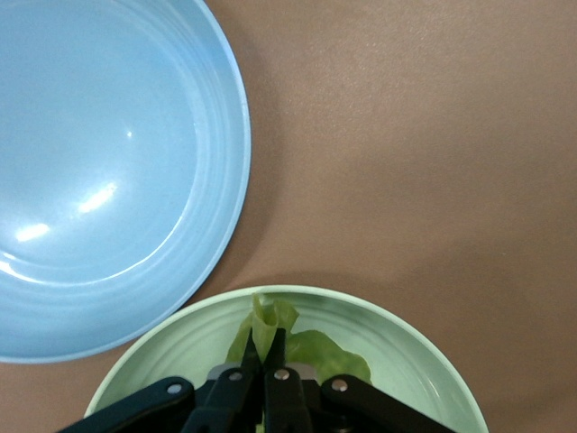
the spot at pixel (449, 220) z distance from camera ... 18 cm.
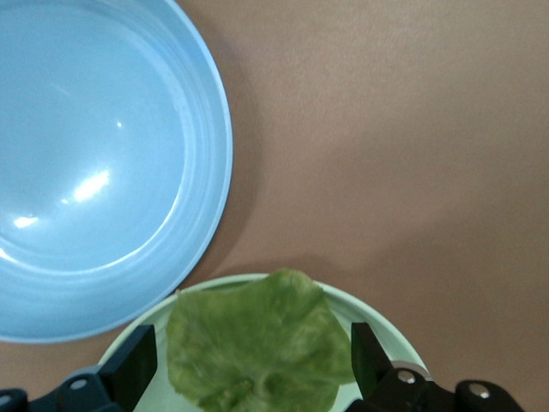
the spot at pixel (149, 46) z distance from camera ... 17 cm.
